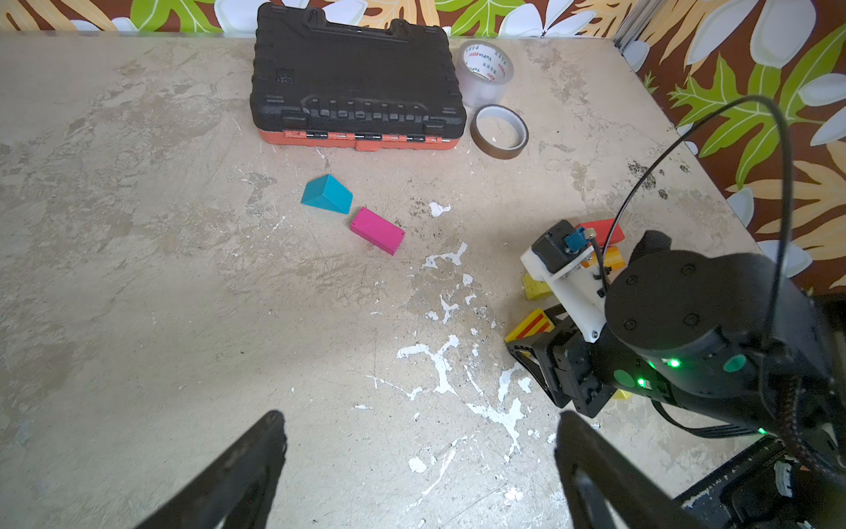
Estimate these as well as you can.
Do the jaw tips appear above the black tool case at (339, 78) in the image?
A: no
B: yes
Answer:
A
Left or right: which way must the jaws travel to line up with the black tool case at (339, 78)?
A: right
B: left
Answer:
B
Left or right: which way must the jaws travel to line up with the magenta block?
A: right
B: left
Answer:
B
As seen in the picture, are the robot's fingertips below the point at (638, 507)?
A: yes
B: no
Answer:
B
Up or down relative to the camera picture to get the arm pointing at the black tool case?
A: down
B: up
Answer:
B
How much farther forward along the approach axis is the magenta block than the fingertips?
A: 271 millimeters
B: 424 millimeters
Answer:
A
